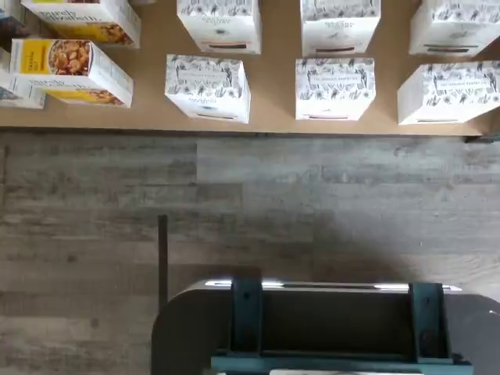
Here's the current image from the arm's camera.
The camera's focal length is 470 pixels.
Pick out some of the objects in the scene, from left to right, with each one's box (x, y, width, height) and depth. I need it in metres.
- white patterned box: [0, 48, 45, 61]; 0.855 m
- yellow and white granola box: [10, 39, 124, 69]; 0.750 m
- yellow and white granola box: [22, 0, 119, 48]; 0.824 m
- white patterned box: [165, 55, 86, 68]; 0.748 m
- white patterned box: [177, 0, 85, 54]; 0.803 m
- white patterned box: [296, 59, 80, 61]; 0.734 m
- white patterned box: [301, 0, 80, 57]; 0.776 m
- white patterned box: [398, 61, 102, 64]; 0.714 m
- white patterned box: [409, 0, 91, 56]; 0.761 m

